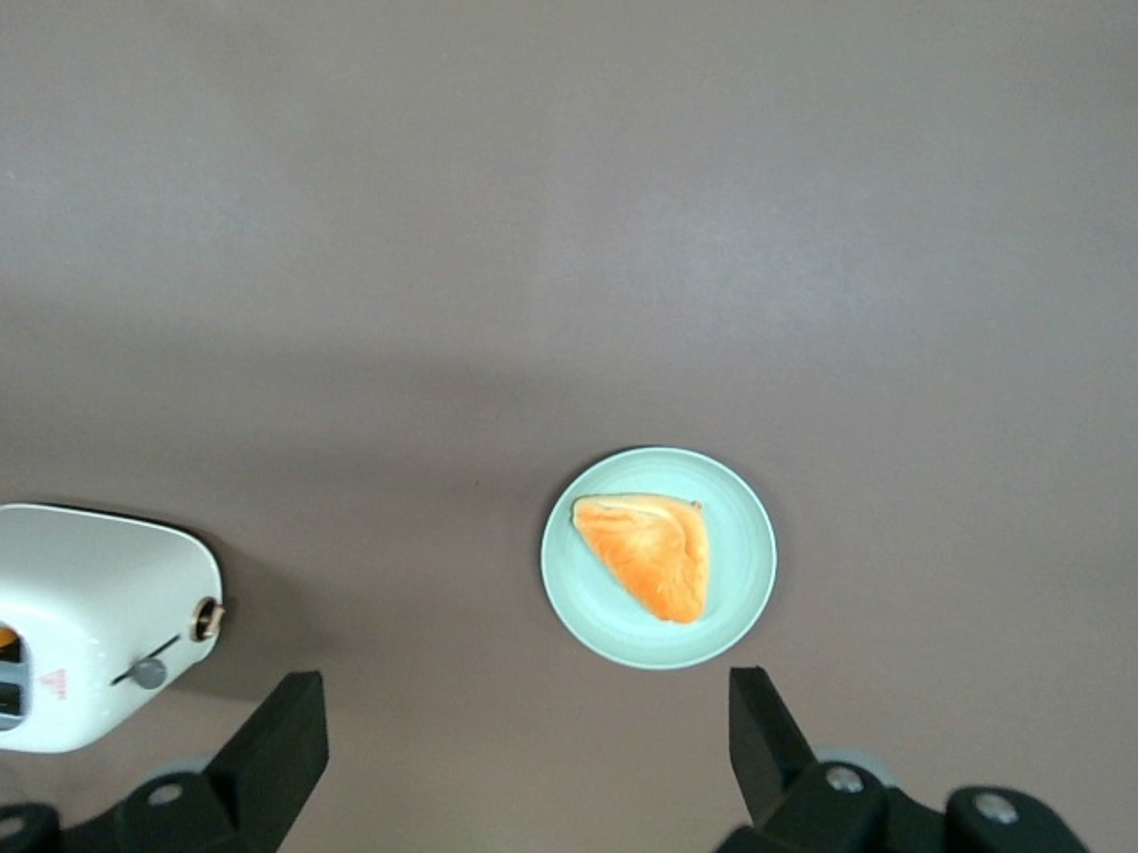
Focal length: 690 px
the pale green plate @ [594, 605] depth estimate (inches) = 24.1
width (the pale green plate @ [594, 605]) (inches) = 8.0
